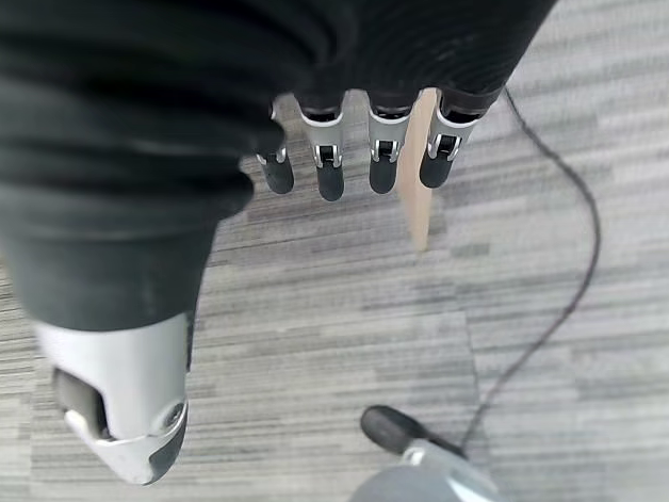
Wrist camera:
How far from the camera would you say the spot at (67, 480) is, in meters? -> 0.664 meters
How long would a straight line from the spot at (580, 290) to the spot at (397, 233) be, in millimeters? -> 307 millimeters
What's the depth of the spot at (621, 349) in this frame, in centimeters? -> 53.2 centimeters
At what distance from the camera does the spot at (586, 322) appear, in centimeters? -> 54.9 centimeters
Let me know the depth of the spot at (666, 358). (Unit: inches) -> 20.4 inches
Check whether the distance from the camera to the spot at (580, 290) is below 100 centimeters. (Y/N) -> Y
